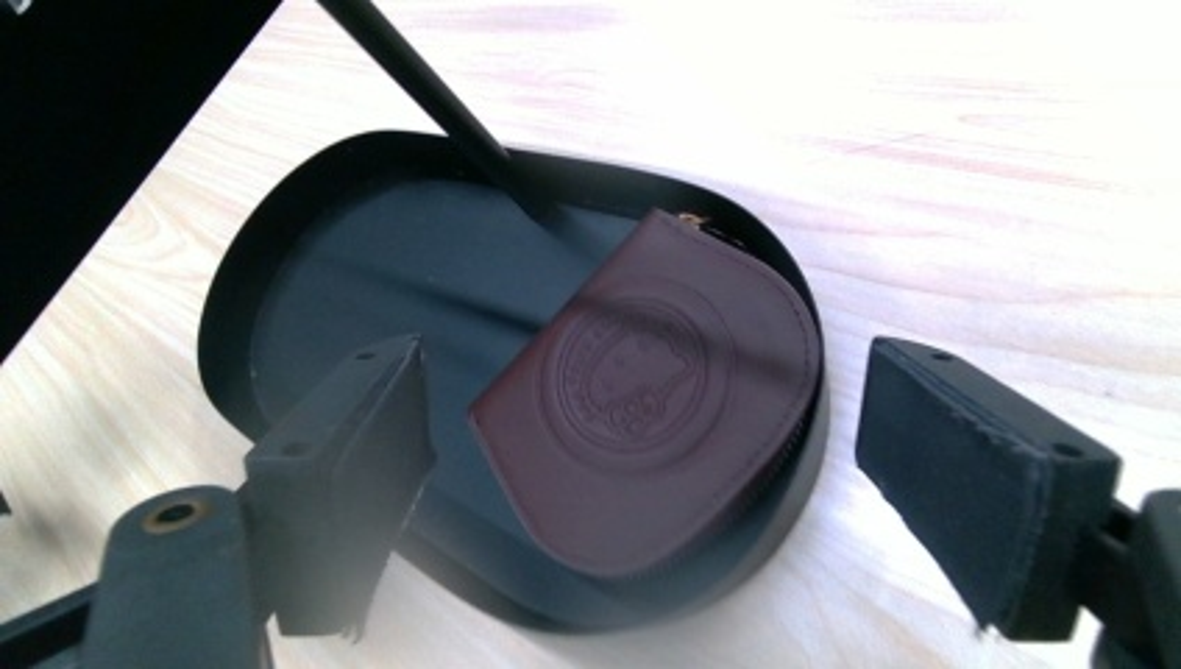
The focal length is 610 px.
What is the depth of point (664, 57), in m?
0.279
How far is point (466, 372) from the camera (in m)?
0.248
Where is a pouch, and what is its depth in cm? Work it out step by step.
Pixel: (697, 419)
Opposite edges: (531, 534), (772, 272)
Size in the image = sqrt((772 - 531)**2 + (534 - 272)**2) = 356 px
Actual size ~ 10.6 cm
Distance from the camera = focal length * actual size / size in the image = 610 * 10.6 / 356 = 18.2 cm
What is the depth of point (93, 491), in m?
0.321
